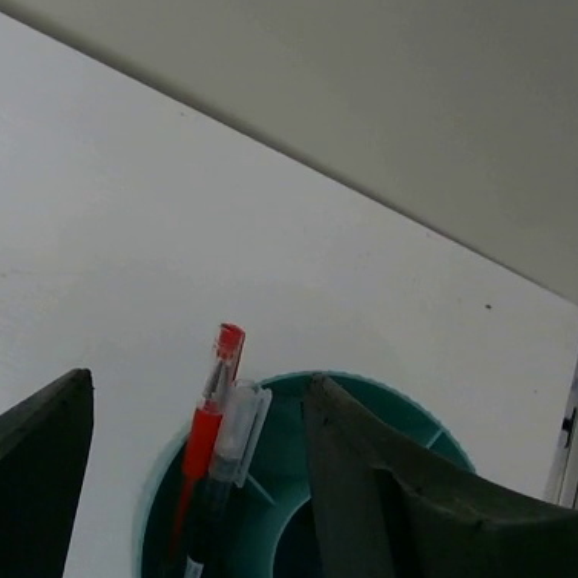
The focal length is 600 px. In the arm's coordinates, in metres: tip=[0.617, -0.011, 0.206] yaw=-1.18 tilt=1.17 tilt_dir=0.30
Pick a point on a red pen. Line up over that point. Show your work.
Red pen: at (206, 439)
Going straight down, the gripper lands at: (138, 441)
Offset right in the image: about 0.017 m
Offset up in the image: about -0.007 m
Image right, in the arm's axes = (cos(yaw), sin(yaw)) = (cos(-1.18), sin(-1.18)) = (0.381, -0.925)
Image up, in the arm's axes = (-sin(yaw), cos(yaw)) = (0.925, 0.381)
Move = offset right * image right + offset up * image up = 0.017 * (0.381, -0.925) + (-0.007) * (0.925, 0.381) = (0.000, -0.018) m
Goal = tip + move = (0.617, -0.011) + (0.000, -0.018) = (0.617, -0.029) m
Length of the move = sqrt(0.000^2 + (-0.018)^2) = 0.018 m
Lined up before the move (within 0.02 m)? 0.018 < 0.02, so yes
